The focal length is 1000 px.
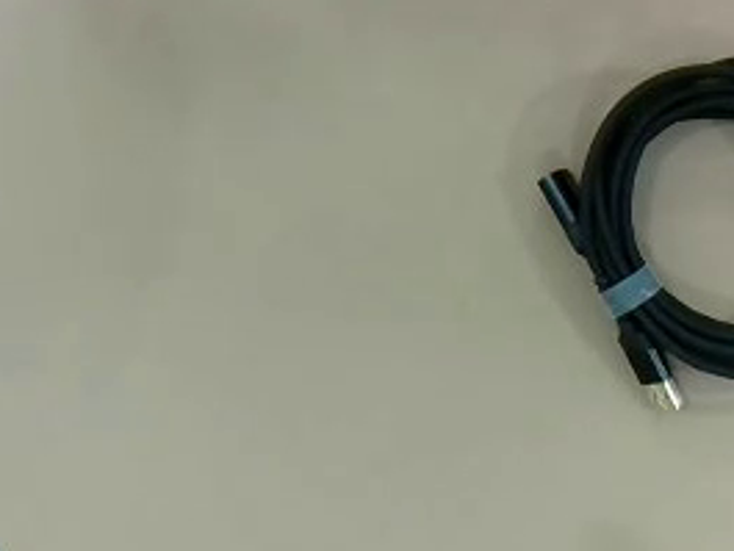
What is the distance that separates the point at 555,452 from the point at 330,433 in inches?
3.33

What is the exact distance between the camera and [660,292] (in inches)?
13.98

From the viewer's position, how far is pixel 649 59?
386 millimetres

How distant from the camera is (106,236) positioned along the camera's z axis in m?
0.384

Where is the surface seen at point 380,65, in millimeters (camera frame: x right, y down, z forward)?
(5, -82, 389)

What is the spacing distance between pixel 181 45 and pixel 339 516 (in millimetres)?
194

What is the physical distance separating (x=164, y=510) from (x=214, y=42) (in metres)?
0.183

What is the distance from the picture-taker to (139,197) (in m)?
0.386

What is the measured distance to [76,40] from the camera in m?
0.394

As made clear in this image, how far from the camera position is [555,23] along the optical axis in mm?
389

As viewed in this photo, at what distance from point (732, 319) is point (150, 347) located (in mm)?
224

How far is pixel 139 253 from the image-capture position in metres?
0.383

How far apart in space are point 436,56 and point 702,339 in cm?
14.8

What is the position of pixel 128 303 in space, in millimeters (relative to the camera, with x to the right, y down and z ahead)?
(-92, 10, 381)

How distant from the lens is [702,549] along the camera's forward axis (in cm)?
36.4

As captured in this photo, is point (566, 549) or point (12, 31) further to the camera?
point (12, 31)

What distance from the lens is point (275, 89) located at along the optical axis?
15.31 inches

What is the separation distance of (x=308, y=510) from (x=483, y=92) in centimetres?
17.3

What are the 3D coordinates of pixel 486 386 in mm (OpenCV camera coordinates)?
(44, 41, 373)

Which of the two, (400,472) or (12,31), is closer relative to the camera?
(400,472)
